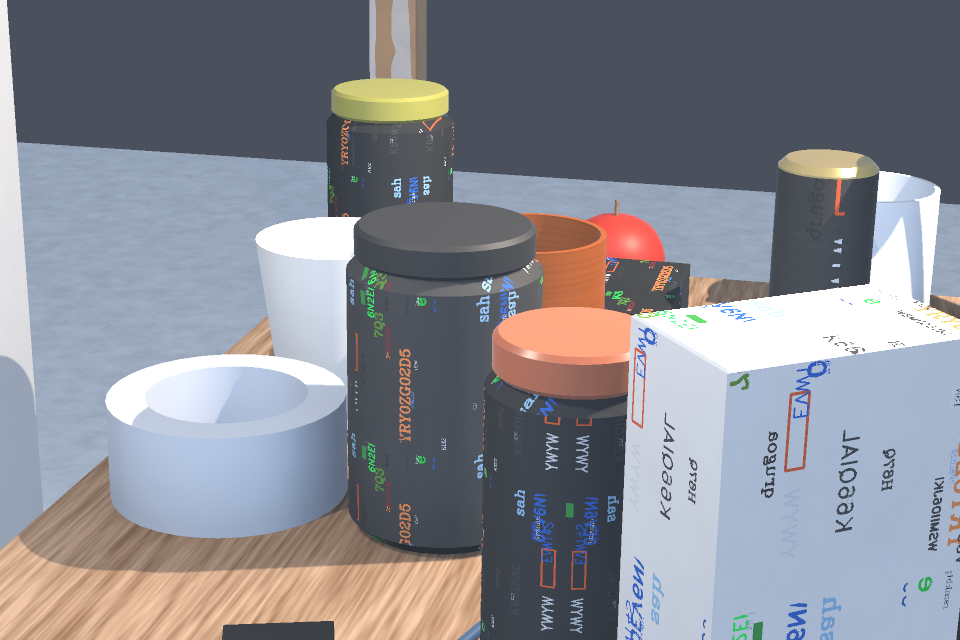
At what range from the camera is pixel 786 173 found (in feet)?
2.950

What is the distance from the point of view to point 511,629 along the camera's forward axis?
60.0 cm

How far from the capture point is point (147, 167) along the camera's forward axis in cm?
553.7

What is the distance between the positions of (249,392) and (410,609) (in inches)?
7.22

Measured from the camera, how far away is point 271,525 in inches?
30.35

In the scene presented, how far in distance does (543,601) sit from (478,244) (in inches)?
7.07

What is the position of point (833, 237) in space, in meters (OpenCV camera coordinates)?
(0.184, -0.043, 0.894)

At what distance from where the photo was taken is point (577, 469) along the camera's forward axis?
572 mm

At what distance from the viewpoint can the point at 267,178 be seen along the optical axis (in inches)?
213.20

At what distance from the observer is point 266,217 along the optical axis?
195.17 inches

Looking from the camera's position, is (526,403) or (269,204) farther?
(269,204)

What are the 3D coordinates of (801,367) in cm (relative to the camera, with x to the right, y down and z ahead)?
(9.1, 1.4, 48.8)

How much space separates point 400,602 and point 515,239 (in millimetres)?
159

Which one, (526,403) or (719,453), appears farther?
(526,403)

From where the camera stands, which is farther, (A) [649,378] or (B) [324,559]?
(B) [324,559]

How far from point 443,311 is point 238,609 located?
0.149 meters

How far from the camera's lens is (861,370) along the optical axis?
49.7cm

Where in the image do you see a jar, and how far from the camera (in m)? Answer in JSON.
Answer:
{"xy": [428, 363], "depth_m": 0.720}
